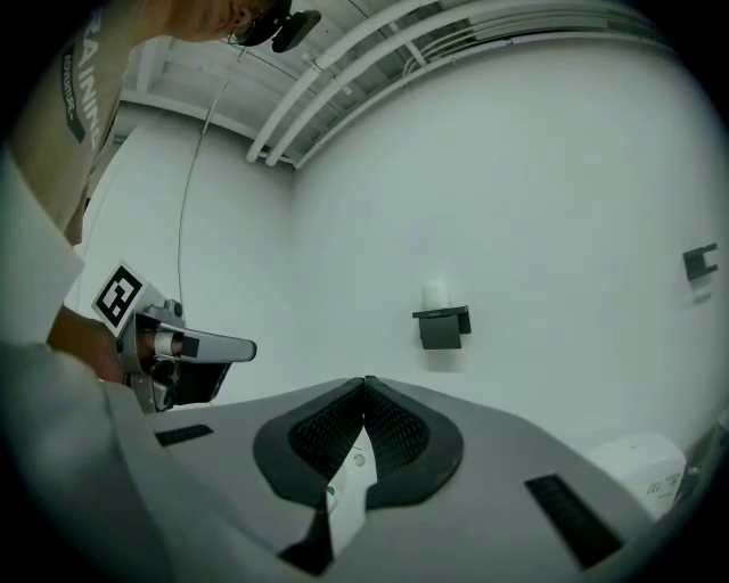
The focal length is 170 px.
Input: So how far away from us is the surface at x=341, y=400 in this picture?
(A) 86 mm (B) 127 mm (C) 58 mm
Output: A
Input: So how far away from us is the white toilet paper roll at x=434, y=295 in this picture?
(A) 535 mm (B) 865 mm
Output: A
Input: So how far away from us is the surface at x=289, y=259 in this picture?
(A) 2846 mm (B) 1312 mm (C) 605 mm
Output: B
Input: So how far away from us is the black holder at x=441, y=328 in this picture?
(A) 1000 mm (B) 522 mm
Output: B
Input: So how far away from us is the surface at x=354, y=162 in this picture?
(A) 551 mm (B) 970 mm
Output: B
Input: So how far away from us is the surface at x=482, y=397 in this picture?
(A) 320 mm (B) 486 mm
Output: B
